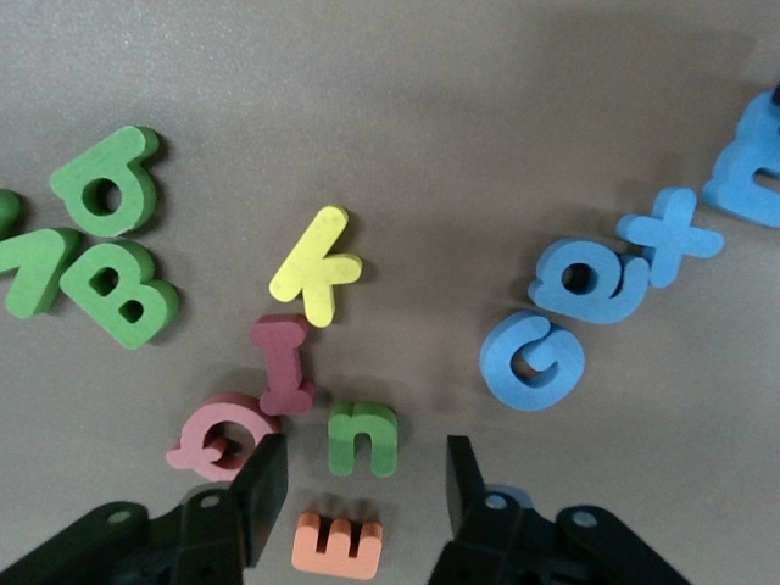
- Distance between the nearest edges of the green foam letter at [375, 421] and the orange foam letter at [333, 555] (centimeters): 2.2
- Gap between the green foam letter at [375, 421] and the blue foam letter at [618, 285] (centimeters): 5.9
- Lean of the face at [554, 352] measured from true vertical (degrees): 86
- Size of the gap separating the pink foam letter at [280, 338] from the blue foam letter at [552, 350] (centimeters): 5.4
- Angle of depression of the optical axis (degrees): 75
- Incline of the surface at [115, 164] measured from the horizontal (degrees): 1
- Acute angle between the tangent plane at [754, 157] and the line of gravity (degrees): 88
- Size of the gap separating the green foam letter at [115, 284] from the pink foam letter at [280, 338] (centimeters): 2.4
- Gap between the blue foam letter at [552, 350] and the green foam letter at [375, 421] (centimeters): 3.2
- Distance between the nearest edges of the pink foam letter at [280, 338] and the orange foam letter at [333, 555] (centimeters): 4.4
